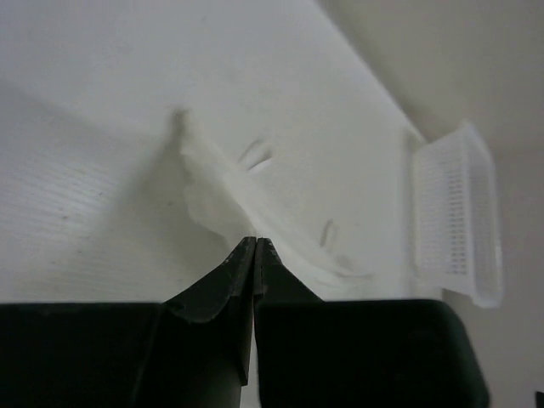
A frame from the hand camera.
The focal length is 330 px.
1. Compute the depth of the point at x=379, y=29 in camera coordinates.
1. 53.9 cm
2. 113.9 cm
1
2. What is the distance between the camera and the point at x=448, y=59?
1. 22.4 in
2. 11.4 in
1
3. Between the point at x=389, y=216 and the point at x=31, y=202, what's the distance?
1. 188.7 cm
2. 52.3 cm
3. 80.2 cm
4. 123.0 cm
2
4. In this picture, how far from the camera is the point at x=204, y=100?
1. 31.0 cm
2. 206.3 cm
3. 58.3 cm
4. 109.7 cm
1
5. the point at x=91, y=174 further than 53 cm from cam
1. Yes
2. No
2
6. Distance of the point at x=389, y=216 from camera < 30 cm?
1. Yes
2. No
2
